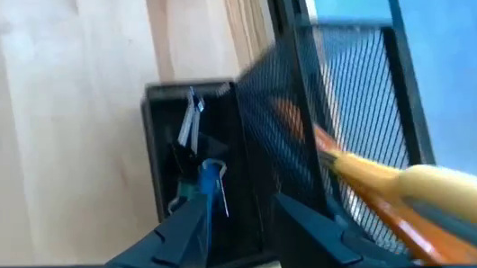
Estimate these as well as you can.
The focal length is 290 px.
- Is the blue clip at (211,171) positioned less than 1 in from the arm's fingertips?
= No
